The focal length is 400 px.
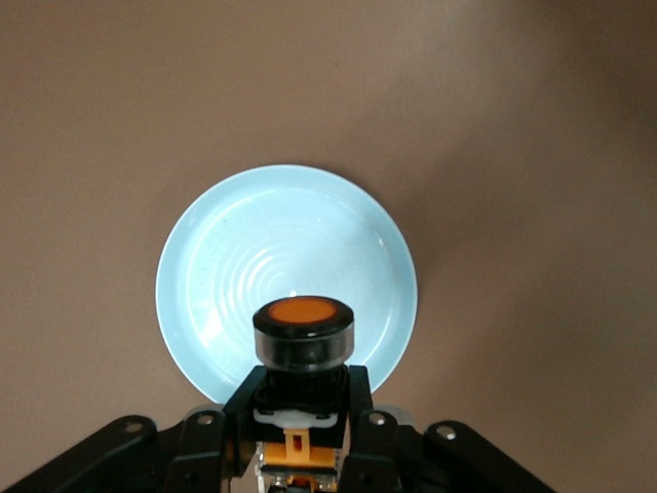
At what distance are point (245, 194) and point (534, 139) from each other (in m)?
0.22

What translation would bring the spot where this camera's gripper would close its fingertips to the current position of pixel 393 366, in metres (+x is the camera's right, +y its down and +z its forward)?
(0.055, 0.021, 0.122)

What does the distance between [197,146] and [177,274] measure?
0.10 meters

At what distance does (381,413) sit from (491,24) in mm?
290

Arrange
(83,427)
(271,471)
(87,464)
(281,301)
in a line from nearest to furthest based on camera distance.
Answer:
(87,464) < (271,471) < (281,301) < (83,427)

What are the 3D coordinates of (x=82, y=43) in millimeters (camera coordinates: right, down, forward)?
(-181, -151, 287)

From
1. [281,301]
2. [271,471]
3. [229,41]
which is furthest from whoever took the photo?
[229,41]

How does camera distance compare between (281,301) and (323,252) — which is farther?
(323,252)

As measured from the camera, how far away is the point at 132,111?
290 millimetres

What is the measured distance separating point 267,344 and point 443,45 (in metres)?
0.26

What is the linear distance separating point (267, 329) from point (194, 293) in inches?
7.10

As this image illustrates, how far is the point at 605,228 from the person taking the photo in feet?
0.98

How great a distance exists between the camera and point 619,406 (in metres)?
0.31

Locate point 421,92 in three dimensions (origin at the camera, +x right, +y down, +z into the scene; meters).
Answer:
(0.066, -0.116, 0.290)

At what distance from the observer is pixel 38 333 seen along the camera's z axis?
0.30 m

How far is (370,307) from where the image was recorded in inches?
11.57

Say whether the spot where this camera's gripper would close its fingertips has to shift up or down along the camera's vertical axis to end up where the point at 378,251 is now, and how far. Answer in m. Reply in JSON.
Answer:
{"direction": "up", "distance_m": 0.062}

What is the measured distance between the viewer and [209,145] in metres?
0.29

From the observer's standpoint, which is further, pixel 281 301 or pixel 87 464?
pixel 281 301

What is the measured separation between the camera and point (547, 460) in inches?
12.28

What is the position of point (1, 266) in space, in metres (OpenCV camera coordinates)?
(-0.250, 0.012, 0.298)

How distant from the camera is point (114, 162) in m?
0.29

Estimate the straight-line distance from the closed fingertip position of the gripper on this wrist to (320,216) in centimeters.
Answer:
15.1

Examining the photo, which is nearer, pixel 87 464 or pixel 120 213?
pixel 87 464

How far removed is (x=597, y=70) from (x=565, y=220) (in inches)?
4.39

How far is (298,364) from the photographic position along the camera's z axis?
12.6cm

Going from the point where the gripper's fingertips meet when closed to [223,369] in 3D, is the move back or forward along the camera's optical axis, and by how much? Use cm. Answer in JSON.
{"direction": "forward", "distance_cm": 13.1}
